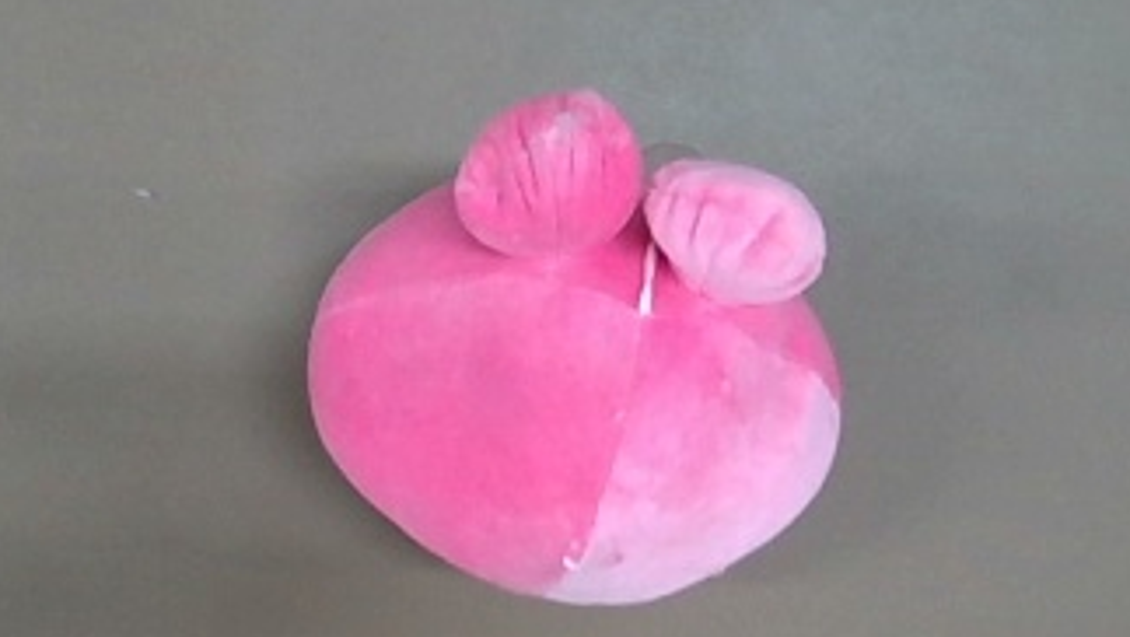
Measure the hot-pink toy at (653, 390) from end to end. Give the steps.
True size ≈ 17.7 cm
Edges: (356, 251), (828, 472)
Size in pixels = √((828 − 356)² + (472 − 251)²) = 521 px
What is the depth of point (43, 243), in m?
0.556
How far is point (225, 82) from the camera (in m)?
0.545
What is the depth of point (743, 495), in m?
0.437
